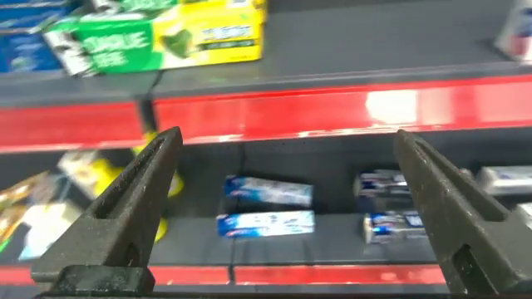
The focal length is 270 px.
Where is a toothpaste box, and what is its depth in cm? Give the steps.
Location: (278, 223)
Edges: (218, 227), (314, 221)
Apparent size = sqrt((314 - 218)^2 + (227 - 221)^2) = 96 px
Real size: about 21.2 cm
Distance from the camera = focal length * real size / apparent size = 270 * 21.2 / 96 = 59.6 cm
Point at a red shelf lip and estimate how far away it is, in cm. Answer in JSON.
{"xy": [483, 103], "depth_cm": 21.6}
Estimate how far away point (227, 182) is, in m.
0.683
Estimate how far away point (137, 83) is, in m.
0.269
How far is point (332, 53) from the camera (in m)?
0.255
